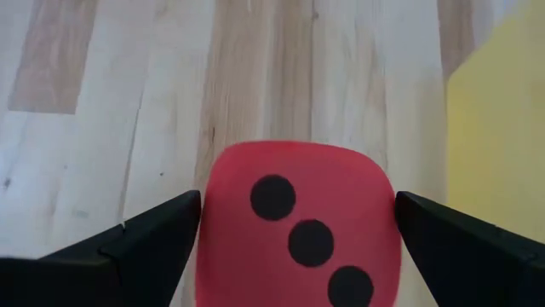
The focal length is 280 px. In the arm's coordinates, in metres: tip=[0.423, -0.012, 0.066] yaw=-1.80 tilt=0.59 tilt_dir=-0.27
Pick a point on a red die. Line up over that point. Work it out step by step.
Red die: at (300, 241)
Going straight down, the gripper lands at: (300, 201)
Offset right in the image ≈ -0.001 m
Offset up in the image ≈ -0.015 m
Image right, in the arm's axes = (cos(yaw), sin(yaw)) = (cos(-1.80), sin(-1.80)) = (-0.227, -0.974)
Image up, in the arm's axes = (-sin(yaw), cos(yaw)) = (0.974, -0.227)
Move = offset right × image right + offset up × image up = -0.001 × (-0.227, -0.974) + (-0.015) × (0.974, -0.227) = (-0.014, 0.004) m
Target = tip + move = (0.423, -0.012) + (-0.014, 0.004) = (0.409, -0.008) m
Distance to move = √((-0.014)² + 0.004²) = 0.015 m
Lined up to begin with (within 0.02 m)? 0.015 < 0.02, so yes
